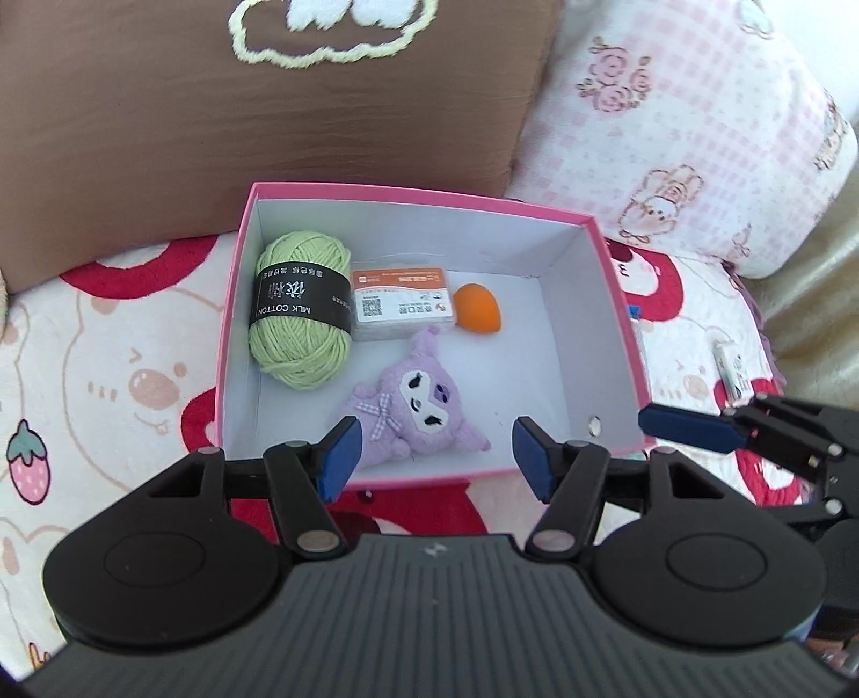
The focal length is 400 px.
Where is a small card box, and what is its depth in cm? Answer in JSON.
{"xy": [400, 306], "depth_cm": 32.3}
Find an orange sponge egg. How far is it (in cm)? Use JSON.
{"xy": [477, 308], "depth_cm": 34.3}
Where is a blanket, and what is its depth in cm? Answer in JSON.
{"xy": [108, 348], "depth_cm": 27.1}
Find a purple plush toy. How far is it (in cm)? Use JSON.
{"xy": [410, 407], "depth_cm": 28.5}
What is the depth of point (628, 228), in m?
0.46
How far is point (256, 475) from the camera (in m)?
0.09
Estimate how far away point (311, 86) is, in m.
0.24
